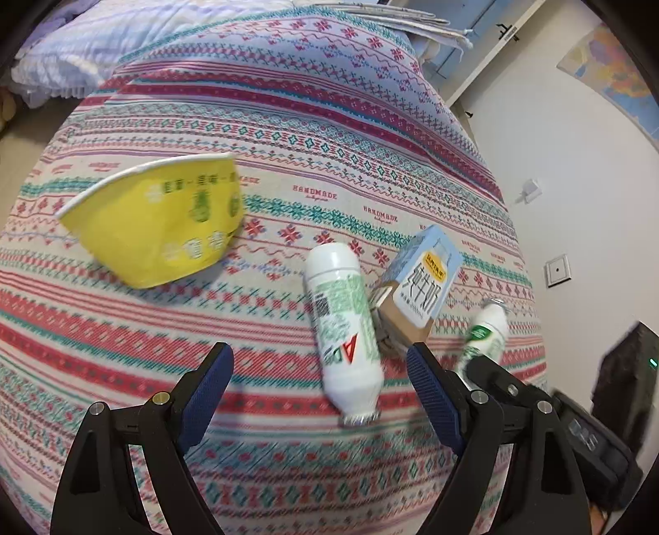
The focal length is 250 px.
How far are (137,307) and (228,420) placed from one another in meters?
0.09

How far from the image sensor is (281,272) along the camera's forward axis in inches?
7.11

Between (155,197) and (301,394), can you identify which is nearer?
(155,197)

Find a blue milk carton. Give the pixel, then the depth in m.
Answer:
(424, 280), 0.180 m

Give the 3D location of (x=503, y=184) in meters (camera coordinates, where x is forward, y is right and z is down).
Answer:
(0.906, 0.848, -0.435)

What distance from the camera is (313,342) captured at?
17.1 centimetres

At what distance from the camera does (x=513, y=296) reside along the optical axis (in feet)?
0.97

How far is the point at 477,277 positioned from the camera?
10.56 inches

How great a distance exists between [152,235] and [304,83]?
228 millimetres

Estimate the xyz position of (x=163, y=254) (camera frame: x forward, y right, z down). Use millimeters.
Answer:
(124, -91, -13)

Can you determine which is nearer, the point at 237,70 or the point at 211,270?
the point at 211,270

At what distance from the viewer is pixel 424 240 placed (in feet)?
0.65

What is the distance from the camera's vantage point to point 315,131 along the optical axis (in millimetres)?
248

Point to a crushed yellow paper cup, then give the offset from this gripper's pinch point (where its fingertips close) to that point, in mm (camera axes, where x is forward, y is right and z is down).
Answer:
[164,222], offset (-13, -87, -65)

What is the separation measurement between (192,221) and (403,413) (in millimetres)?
203

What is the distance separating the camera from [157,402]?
64 mm

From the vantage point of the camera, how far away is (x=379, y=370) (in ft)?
0.47

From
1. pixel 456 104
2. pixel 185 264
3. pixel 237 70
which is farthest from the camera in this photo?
pixel 456 104

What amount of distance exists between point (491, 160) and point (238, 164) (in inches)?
55.26
